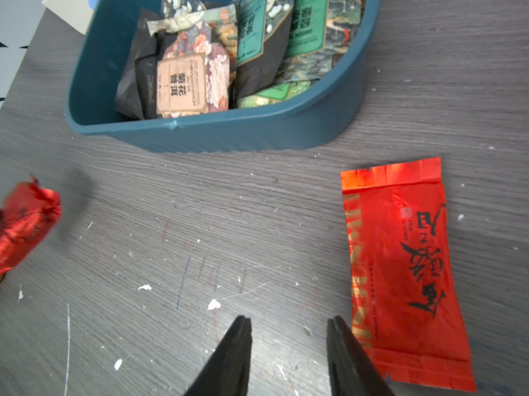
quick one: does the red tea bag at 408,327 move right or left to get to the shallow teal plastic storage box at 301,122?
left
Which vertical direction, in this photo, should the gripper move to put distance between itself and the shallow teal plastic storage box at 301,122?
down
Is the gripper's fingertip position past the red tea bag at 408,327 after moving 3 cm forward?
yes
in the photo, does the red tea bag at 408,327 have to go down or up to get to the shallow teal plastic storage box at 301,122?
up
